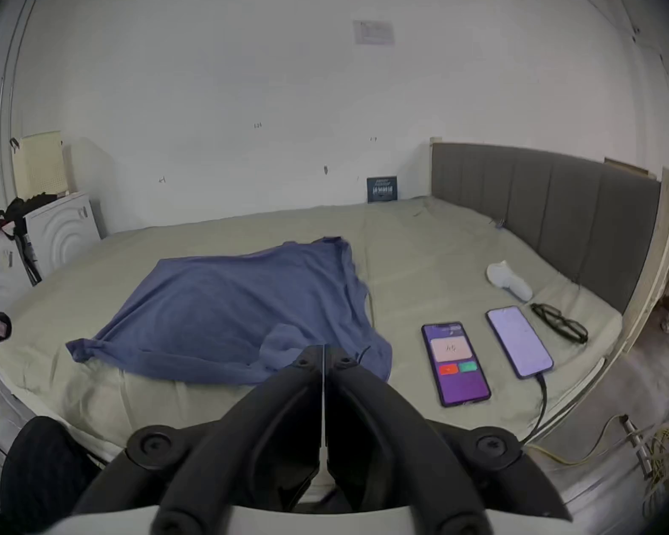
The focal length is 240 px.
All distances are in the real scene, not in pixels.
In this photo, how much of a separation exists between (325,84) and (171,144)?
3.037 feet

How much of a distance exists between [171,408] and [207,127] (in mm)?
1308

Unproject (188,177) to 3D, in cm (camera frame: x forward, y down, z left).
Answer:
(114.0, -49.9, 83.3)

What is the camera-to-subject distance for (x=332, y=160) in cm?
120.1

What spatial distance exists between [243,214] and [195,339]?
1.014 m

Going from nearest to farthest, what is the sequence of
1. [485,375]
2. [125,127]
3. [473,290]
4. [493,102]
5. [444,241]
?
[485,375], [473,290], [444,241], [125,127], [493,102]

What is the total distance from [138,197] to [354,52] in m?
1.547

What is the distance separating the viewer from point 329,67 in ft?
3.142

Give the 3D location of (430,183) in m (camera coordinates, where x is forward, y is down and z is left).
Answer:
(1.272, -0.478, -0.560)

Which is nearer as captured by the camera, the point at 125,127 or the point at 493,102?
the point at 125,127

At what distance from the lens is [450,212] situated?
0.870 metres

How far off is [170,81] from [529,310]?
1.798 metres

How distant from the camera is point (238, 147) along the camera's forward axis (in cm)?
110.6

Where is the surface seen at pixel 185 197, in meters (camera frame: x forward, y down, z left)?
(1.187, -0.397, 0.870)

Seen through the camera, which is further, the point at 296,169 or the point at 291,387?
the point at 296,169

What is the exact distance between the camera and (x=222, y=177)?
1169mm

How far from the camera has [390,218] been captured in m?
0.919

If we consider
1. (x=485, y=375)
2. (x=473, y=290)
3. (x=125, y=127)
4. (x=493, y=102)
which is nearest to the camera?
(x=485, y=375)

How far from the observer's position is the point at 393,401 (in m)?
0.069

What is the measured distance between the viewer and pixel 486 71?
3.166ft

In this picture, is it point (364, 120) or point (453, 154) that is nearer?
point (453, 154)

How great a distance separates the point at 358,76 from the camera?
0.993 meters

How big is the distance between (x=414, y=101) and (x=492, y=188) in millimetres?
743
